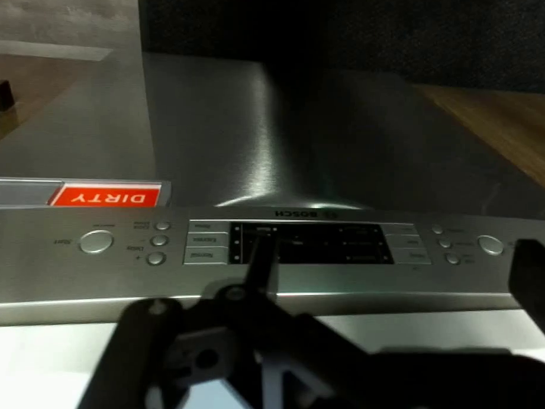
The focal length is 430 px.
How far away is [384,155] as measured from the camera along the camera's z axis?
512mm

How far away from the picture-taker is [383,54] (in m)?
0.967

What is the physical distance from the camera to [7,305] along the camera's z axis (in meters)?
0.267

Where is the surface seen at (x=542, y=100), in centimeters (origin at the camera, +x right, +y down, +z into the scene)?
(58.7, -22.5, 89.8)

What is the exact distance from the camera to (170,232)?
319 millimetres

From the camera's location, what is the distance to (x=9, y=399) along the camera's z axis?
227mm

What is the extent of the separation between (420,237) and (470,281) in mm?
52

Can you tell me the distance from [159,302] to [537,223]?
373 mm

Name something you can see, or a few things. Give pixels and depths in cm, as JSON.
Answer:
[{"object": "dishwasher", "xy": [208, 128], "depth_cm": 53.3}, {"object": "black display", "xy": [321, 244], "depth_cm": 31.9}, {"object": "round Start button", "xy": [96, 241], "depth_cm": 30.7}]

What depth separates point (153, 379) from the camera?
0.086m

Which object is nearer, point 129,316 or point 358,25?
point 129,316

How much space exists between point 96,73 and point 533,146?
2.227ft

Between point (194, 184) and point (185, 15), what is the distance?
61.5 centimetres

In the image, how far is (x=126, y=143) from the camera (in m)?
0.470

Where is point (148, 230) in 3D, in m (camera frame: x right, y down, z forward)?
(-0.087, 0.019, 0.318)

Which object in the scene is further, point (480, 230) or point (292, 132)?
point (292, 132)

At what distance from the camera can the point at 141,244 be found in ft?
1.007

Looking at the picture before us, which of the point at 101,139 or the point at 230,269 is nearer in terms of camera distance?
the point at 230,269
